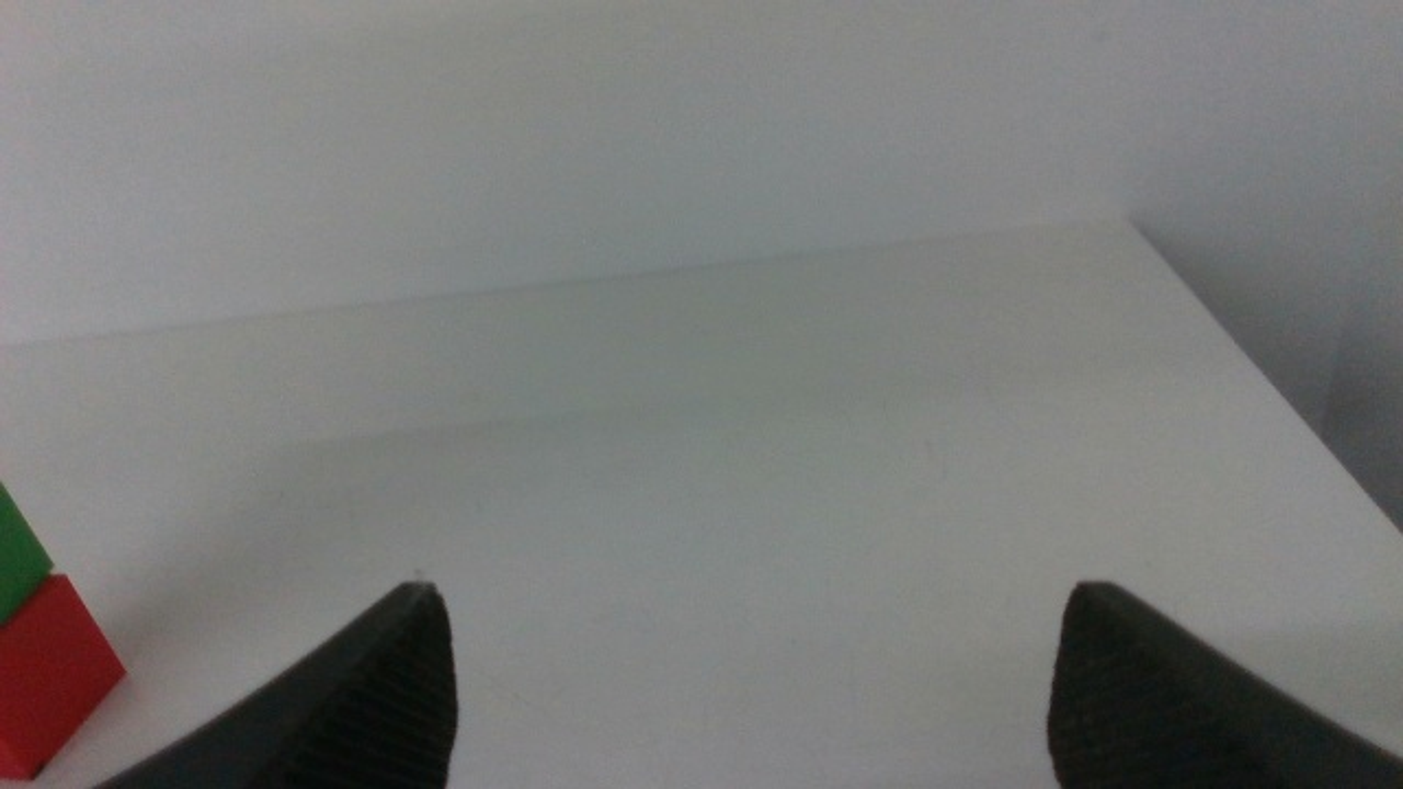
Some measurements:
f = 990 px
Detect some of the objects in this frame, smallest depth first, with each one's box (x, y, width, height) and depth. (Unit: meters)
- green block: [0, 484, 53, 138]; 0.340 m
- red block: [0, 576, 125, 202]; 0.347 m

